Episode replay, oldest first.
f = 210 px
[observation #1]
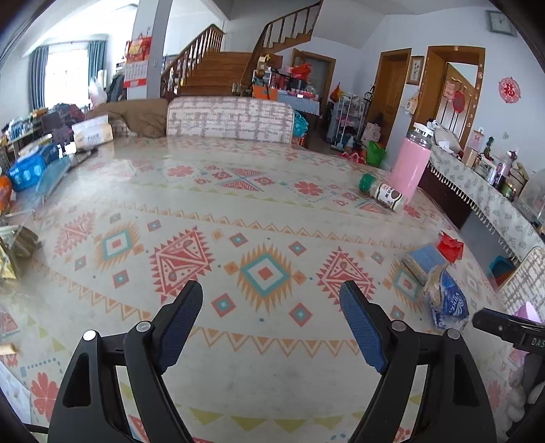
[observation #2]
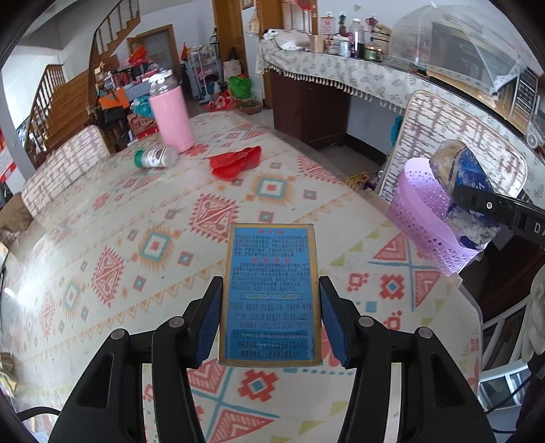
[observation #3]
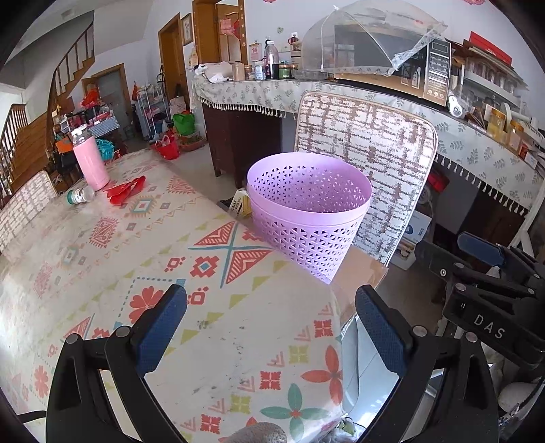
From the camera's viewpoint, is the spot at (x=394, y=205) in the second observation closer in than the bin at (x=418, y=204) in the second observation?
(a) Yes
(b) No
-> b
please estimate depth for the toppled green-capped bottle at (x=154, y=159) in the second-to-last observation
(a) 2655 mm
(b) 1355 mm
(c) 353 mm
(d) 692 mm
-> c
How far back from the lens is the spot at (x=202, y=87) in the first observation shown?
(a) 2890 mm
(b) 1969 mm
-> a
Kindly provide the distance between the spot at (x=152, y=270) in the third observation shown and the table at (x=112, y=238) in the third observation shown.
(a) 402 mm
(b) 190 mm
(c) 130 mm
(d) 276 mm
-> c
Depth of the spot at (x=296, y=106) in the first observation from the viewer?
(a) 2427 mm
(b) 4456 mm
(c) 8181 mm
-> a
